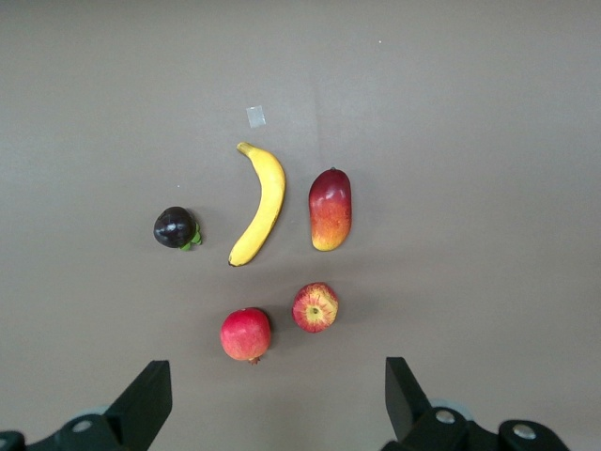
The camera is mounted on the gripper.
Q1. For the banana at column 268, row 168 to reach the apple at column 315, row 300, which vertical direction in the image does it need to move?
A1. down

Q2. Is the apple at column 315, row 300 too big across to fit between gripper fingers set to 20 cm? Yes or no?
A2. no

Q3. Picture-wise, does getting the banana at column 268, row 168 to the red fruit at column 245, row 329 require moving it down or up?
A3. down

Q4. Does the red fruit at column 245, row 329 come in wider than 5 cm? Yes or no?
A4. yes

